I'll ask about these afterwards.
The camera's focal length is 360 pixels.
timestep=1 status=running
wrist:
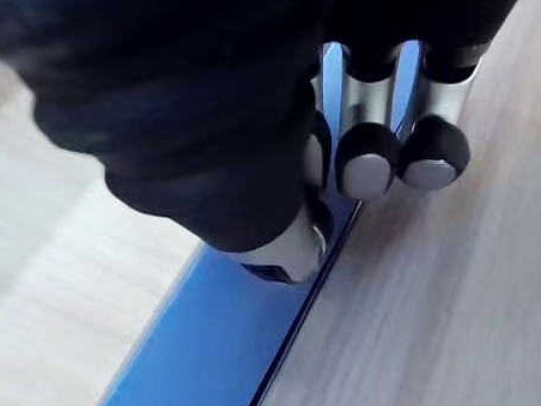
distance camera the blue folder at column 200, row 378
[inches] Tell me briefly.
Roughly 5 inches from the viewpoint.

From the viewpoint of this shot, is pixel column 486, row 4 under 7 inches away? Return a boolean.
True

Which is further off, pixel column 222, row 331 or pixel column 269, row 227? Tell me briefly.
That would be pixel column 222, row 331.

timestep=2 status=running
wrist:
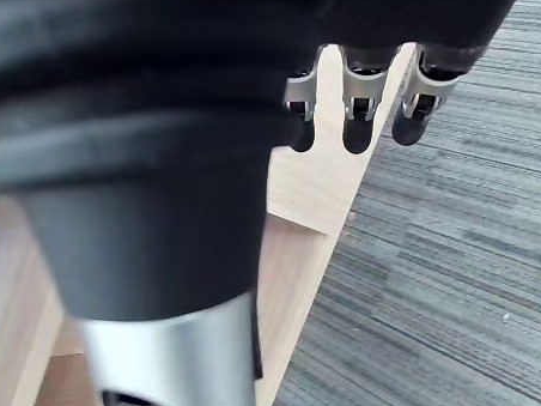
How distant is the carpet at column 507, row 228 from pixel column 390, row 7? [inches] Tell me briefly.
About 23 inches.

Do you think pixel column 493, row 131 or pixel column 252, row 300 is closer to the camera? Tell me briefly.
Closer: pixel column 252, row 300

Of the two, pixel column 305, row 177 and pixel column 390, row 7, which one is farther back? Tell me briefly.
Pixel column 305, row 177 lies farther out.

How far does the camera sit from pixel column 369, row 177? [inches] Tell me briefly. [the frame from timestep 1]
It's roughly 5 inches from the lens.

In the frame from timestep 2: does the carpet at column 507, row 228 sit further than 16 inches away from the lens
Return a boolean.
True

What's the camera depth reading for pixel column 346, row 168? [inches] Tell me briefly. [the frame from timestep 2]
24 inches or so.

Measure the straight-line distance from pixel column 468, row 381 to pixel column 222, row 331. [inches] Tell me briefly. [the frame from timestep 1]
Best guess: 3 inches.

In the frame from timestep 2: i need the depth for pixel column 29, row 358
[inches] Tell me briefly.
Estimated at 12 inches.

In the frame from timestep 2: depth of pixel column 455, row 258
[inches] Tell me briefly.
The camera is 22 inches from pixel column 455, row 258.

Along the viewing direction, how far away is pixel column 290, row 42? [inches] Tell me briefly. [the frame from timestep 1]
2 inches.

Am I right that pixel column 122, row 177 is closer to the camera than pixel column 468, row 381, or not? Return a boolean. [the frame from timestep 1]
True

